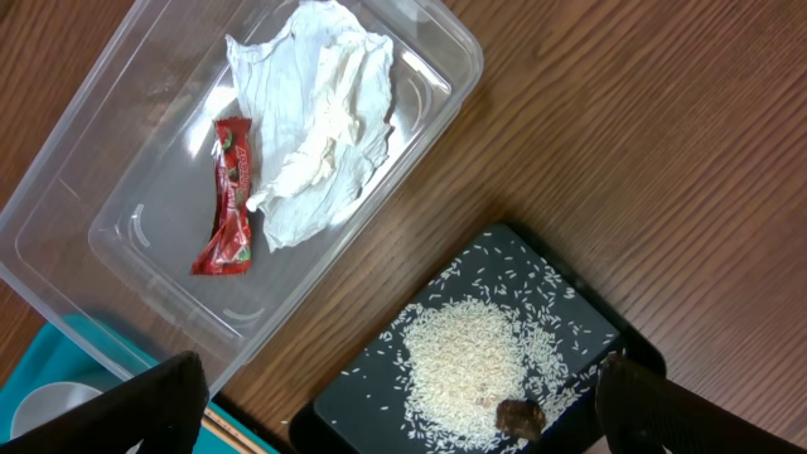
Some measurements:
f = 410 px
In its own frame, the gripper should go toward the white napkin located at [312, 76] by 72 millimeters to the left and 44 millimeters up.
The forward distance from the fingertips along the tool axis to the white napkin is 272 millimeters.
